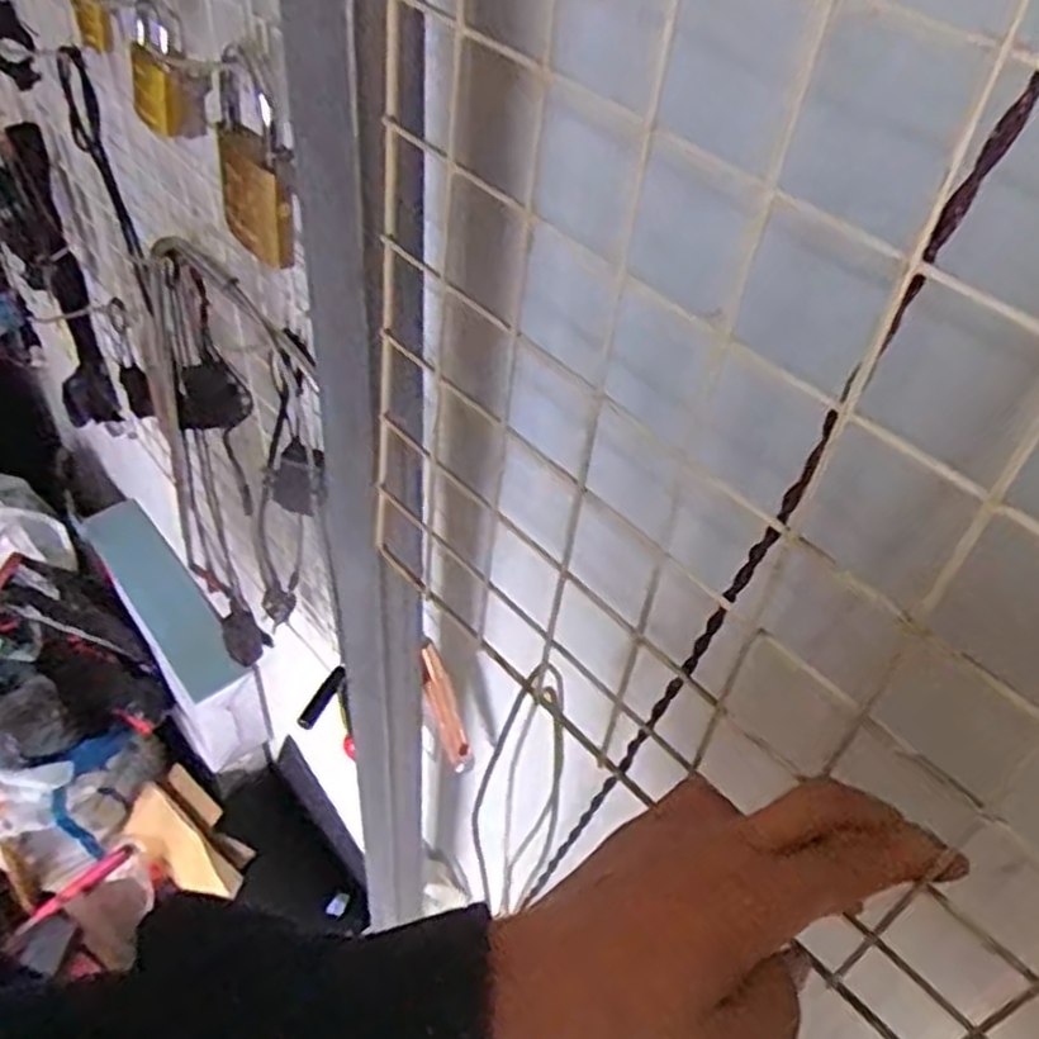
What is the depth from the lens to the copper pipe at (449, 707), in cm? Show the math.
Edges: (424, 643), (461, 772)
True size across the view ~ 10.0 cm
Size in pixels = sqrt((461 - 424)**2 + (772 - 643)**2) = 134 px
Focal length ~ 920 px
Distance = focal length * true size / size in pixels = 920 * 10.0 / 134 = 68.7 cm
